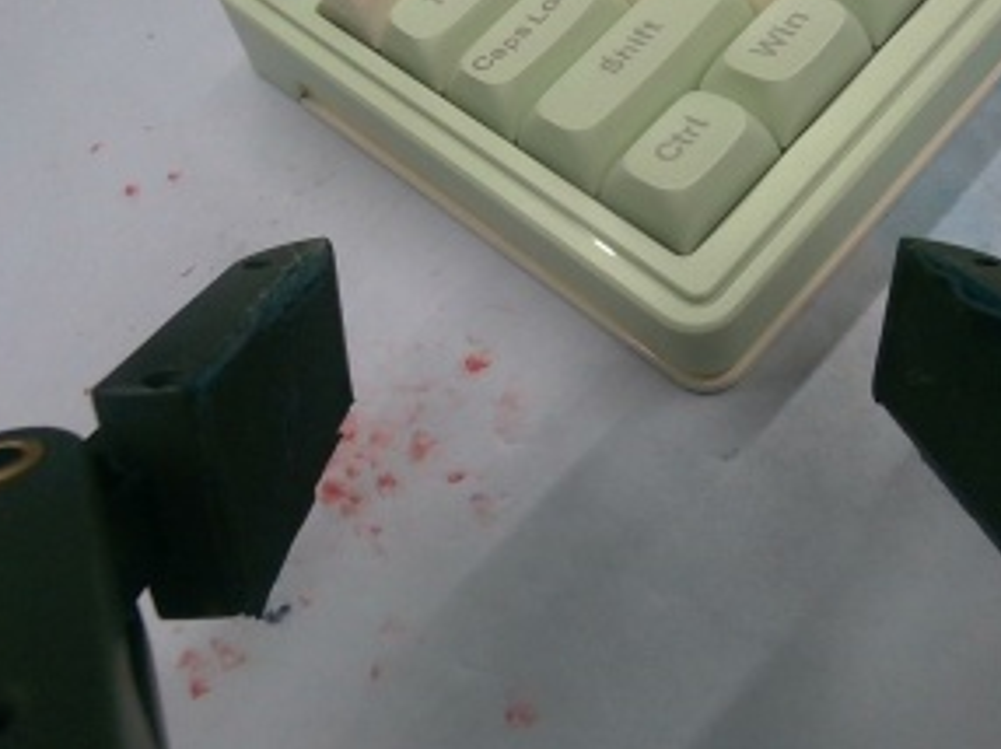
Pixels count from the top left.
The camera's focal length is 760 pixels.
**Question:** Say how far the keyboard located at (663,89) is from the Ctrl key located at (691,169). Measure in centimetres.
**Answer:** 1.8 cm

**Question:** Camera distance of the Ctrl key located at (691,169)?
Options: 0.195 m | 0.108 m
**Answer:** 0.108 m

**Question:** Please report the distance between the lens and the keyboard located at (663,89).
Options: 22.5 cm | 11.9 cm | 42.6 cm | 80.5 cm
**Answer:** 11.9 cm

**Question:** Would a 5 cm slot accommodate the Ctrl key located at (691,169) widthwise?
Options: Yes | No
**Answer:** Yes

